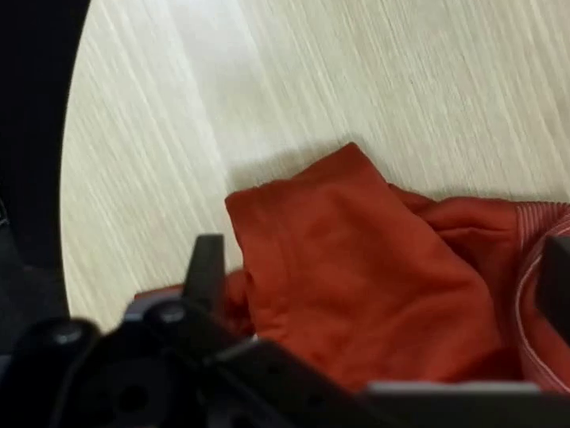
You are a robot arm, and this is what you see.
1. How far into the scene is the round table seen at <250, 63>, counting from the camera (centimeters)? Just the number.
36.5
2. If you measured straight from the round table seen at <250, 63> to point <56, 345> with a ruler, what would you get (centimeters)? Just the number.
28.8
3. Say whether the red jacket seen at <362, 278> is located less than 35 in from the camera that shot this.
Yes.
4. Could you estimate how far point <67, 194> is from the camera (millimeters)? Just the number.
396
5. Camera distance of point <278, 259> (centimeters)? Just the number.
34.9
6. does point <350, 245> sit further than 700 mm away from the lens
No.
